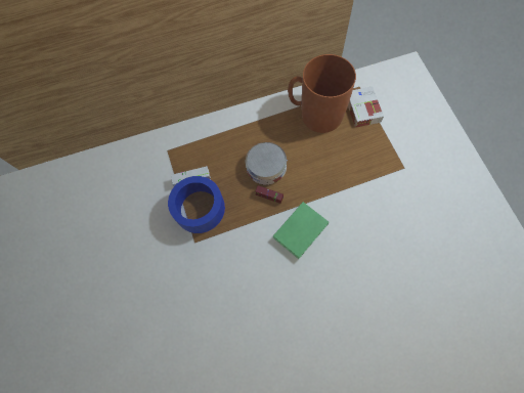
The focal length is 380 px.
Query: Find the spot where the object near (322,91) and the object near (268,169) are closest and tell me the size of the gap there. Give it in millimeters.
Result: roughly 86mm
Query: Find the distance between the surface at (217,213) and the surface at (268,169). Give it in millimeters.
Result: roughly 137mm
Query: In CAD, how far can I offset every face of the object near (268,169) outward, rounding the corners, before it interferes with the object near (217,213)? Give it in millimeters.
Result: roughly 70mm
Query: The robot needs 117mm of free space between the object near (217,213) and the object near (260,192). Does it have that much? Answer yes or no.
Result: no
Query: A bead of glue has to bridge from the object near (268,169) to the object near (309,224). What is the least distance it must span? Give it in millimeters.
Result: roughly 69mm
